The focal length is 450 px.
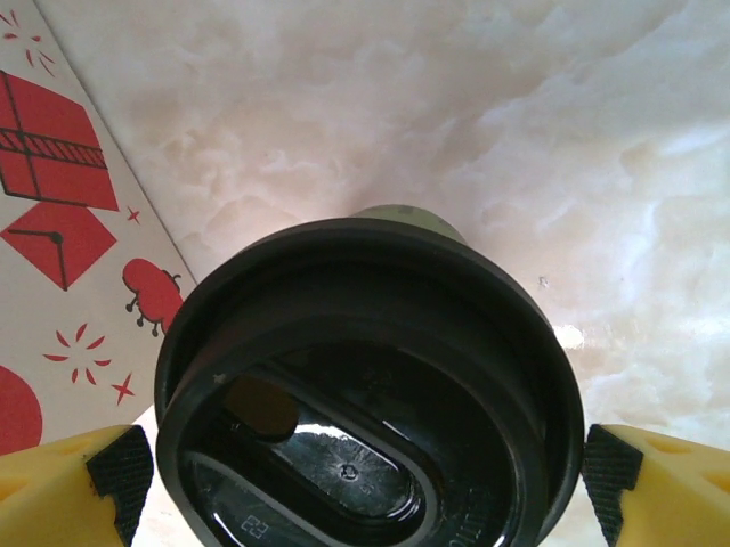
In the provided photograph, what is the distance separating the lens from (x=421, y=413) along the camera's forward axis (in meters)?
0.086

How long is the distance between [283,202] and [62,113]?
0.089 metres

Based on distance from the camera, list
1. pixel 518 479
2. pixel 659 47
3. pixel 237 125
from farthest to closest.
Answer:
pixel 237 125 > pixel 659 47 > pixel 518 479

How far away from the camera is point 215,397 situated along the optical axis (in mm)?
87

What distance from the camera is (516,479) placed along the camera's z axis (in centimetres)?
8.5

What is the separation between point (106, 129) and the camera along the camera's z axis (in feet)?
0.622

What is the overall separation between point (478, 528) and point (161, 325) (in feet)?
0.458

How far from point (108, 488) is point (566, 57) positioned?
0.183 metres

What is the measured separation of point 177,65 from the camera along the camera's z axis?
0.587ft

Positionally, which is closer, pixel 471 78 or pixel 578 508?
pixel 471 78

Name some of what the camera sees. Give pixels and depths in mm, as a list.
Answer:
- takeout coffee (365, 389): 86 mm

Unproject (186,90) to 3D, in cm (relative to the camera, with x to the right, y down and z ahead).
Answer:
(-7.3, -7.7, 18.2)

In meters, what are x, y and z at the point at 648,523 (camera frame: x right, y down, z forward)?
(0.047, 0.041, 0.074)

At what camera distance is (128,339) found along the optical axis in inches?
6.34

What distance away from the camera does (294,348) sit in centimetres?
7.9

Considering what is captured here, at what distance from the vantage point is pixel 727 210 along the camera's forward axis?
16.6cm

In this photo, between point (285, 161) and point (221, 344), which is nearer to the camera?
point (221, 344)

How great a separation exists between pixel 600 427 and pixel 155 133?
0.193 metres
